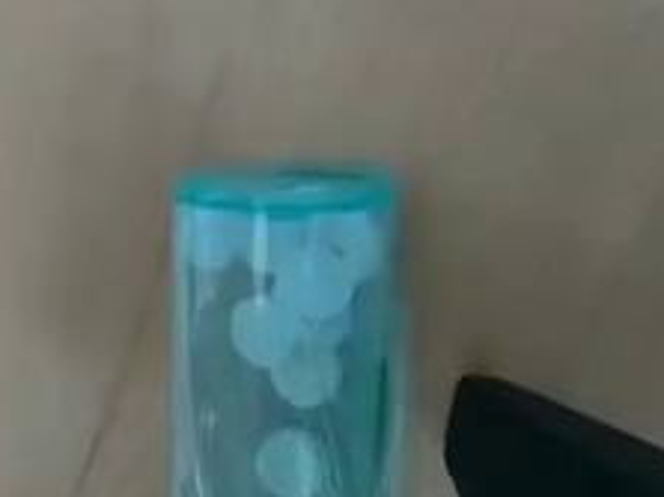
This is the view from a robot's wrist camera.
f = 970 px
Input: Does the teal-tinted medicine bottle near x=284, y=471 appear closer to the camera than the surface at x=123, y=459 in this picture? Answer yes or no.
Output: Yes.
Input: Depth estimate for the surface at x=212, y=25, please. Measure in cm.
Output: That's 10.3 centimetres.
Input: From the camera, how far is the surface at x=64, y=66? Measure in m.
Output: The depth is 0.105 metres.
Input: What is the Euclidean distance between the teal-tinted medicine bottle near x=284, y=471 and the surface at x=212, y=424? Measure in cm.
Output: Around 0.8 centimetres, point to point.
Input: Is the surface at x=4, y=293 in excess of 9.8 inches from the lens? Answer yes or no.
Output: No.
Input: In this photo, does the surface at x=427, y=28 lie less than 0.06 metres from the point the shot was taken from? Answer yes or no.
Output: No.
